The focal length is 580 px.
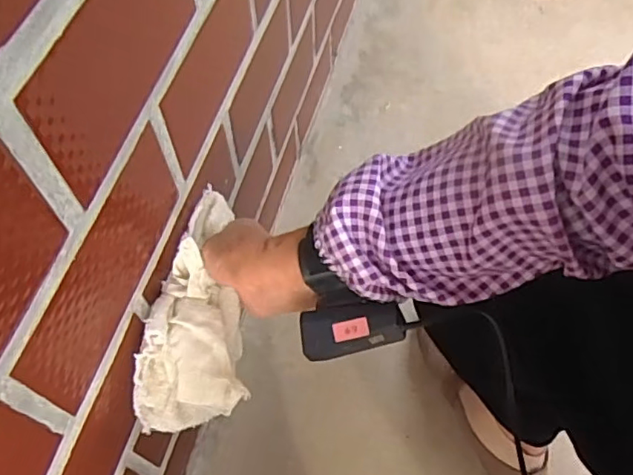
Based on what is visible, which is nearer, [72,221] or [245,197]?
[72,221]

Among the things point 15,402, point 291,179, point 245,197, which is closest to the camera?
point 15,402

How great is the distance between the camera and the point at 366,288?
0.361m

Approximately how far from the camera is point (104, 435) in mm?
466

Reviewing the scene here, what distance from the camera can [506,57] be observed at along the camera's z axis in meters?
1.087

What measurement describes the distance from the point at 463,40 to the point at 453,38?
0.061 ft

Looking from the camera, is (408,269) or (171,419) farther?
(171,419)

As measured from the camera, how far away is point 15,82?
0.916 ft

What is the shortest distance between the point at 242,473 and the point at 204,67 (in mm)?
479

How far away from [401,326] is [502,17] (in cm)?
95.4

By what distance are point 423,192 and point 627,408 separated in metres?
0.252

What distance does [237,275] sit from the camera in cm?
43.6

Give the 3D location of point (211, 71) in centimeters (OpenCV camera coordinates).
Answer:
(-9.9, -15.6, 54.1)

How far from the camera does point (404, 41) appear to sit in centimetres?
109.7

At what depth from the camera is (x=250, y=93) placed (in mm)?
633

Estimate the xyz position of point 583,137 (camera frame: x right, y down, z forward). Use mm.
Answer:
(132, -49, 284)

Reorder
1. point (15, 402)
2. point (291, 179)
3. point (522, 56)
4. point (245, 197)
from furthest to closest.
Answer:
point (522, 56)
point (291, 179)
point (245, 197)
point (15, 402)

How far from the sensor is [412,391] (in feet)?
2.464

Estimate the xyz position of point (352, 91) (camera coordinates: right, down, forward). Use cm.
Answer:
(6.4, -25.8, 102.0)

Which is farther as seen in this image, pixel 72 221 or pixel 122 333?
pixel 122 333

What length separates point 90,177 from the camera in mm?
593

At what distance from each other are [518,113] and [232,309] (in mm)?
293
